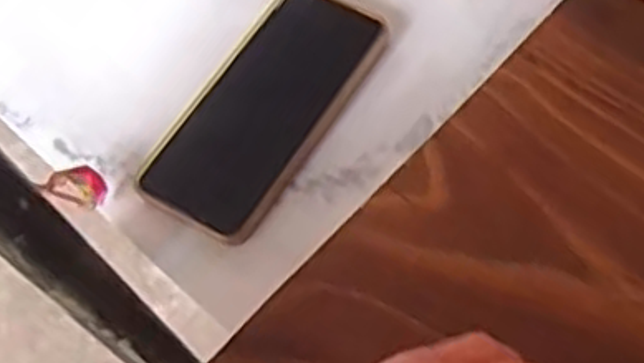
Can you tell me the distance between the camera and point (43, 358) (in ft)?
4.64

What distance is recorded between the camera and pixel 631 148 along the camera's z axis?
45.6cm

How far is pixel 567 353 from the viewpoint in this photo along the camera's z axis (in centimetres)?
41.1

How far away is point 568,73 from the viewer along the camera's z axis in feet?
1.58

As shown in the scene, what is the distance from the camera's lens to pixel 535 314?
16.71 inches

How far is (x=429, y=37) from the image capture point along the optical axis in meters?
0.57

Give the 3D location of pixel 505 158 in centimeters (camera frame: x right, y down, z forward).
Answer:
(9.4, -1.1, 47.0)

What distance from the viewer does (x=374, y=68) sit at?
569 millimetres

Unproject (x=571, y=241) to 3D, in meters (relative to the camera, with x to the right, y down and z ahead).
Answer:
(0.121, 0.029, 0.441)

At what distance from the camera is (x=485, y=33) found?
56.1cm

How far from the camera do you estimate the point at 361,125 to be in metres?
0.56

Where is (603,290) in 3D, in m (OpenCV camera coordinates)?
(0.131, 0.052, 0.425)
